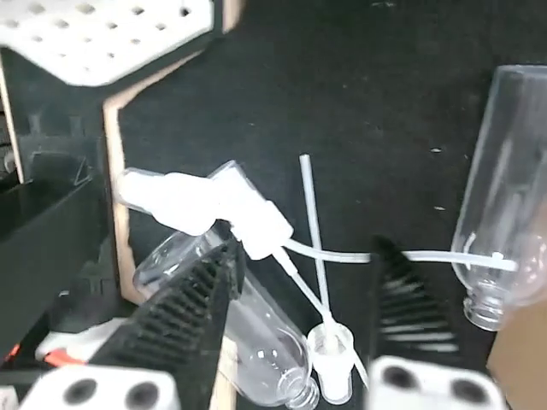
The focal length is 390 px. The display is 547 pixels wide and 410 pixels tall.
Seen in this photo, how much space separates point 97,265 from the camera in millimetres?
190

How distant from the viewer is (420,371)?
7.7 centimetres

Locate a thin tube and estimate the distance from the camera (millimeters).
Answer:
(313, 212), 184 millimeters

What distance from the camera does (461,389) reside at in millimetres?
73

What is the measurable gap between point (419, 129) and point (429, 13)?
0.151 ft

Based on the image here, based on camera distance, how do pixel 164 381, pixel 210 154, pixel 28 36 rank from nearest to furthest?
1. pixel 164 381
2. pixel 28 36
3. pixel 210 154

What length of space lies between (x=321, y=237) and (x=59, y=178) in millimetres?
122

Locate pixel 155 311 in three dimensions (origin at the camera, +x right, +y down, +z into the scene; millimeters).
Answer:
(-28, 28, 97)

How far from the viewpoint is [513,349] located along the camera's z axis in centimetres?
19.3

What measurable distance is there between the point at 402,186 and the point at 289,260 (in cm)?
6.4

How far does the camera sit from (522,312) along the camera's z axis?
0.187 meters

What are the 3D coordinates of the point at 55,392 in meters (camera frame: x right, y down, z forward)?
(-0.039, 0.036, 0.072)

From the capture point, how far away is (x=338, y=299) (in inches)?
7.90

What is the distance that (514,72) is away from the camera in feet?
0.507

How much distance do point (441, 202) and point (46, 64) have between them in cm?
17.4

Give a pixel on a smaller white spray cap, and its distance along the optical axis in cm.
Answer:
(331, 346), 19.8 cm

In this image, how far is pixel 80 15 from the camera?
135 millimetres

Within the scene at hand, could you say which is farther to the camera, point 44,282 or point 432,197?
point 432,197

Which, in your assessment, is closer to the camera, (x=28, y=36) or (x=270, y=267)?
(x=28, y=36)
